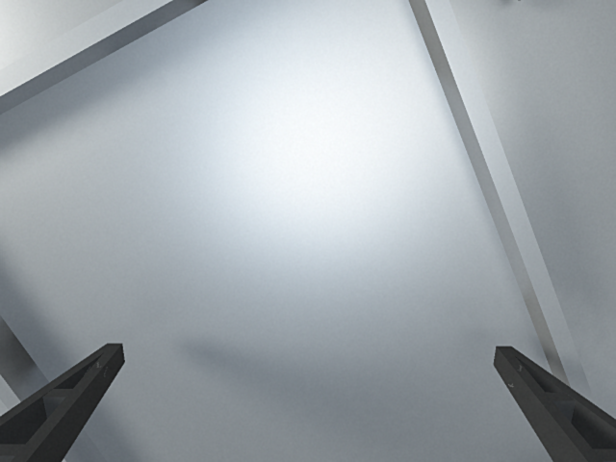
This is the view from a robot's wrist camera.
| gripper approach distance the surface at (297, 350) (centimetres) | 1.2 |
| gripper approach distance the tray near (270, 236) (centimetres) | 1.4 |
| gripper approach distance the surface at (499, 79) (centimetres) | 1.9 |
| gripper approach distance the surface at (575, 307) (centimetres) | 1.6 |
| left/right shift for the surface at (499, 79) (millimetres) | right 52 |
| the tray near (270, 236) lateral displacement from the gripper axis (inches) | left 0.4 |
